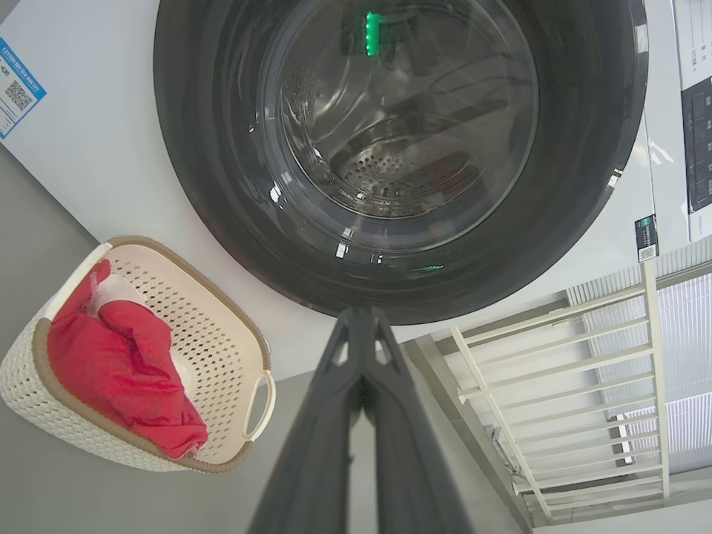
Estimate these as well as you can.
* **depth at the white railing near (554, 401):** 77.0 in
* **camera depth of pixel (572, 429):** 80.3 in
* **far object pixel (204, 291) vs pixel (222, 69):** pixel (204, 291)
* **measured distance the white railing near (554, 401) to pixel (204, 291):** 81.9 in
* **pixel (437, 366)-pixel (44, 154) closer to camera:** pixel (44, 154)
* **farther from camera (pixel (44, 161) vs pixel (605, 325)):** pixel (605, 325)
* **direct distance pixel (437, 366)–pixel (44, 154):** 68.7 in
